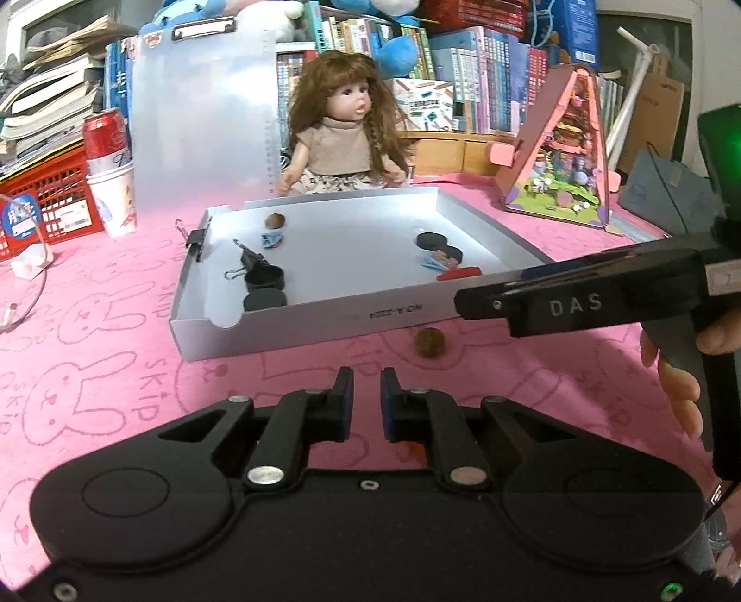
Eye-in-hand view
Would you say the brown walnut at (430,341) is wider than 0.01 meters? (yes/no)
Yes.
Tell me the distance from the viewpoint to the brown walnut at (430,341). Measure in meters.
Approximately 0.216 meters.
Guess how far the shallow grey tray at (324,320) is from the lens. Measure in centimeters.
Approximately 21.8 centimeters.
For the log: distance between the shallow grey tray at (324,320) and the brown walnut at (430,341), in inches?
Approximately 2.7 inches.
